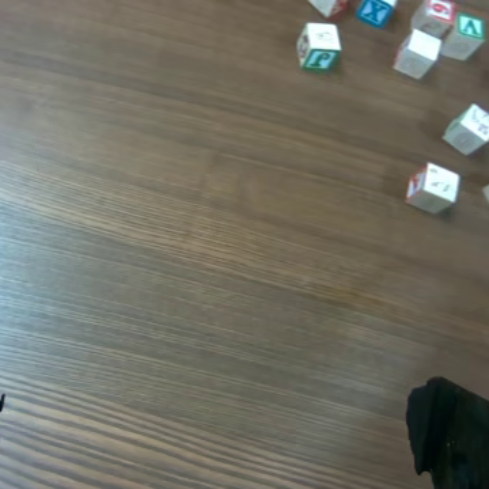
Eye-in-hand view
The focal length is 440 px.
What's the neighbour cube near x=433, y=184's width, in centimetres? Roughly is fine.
4 centimetres
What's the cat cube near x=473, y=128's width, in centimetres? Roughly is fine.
4 centimetres
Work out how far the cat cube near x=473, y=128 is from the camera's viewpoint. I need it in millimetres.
412 millimetres
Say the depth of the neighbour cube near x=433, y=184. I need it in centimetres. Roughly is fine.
39 centimetres
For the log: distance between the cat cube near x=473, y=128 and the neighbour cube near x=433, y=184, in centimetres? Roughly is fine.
8 centimetres
